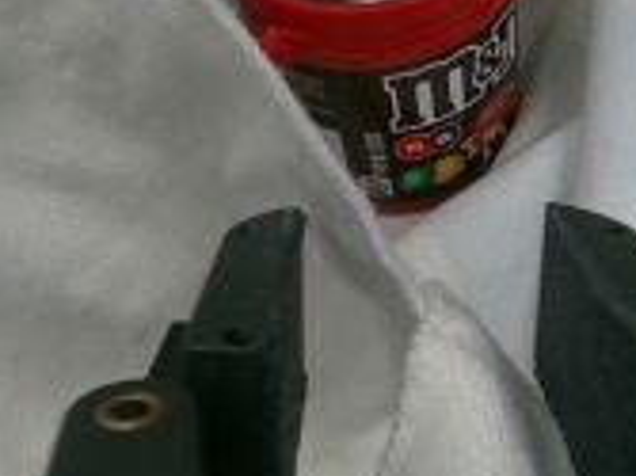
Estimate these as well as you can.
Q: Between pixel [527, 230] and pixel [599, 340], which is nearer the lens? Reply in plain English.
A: Pixel [599, 340], by the look of it.
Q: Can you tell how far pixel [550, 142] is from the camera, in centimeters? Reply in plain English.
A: The depth is 19.0 centimeters.
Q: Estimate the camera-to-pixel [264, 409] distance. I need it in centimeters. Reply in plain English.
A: Roughly 7.5 centimeters from the viewpoint.
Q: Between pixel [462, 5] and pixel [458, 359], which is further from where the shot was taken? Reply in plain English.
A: Probably pixel [462, 5].
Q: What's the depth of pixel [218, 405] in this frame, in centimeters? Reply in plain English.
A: The camera is 7.5 centimeters from pixel [218, 405].
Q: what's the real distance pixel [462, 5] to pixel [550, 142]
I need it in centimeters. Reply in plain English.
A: Roughly 4.3 centimeters.
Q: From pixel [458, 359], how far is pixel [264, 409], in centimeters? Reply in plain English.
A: Straight line: 2.0 centimeters.
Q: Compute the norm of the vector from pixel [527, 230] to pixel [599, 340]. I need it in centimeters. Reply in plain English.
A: Roughly 10.5 centimeters in a straight line.
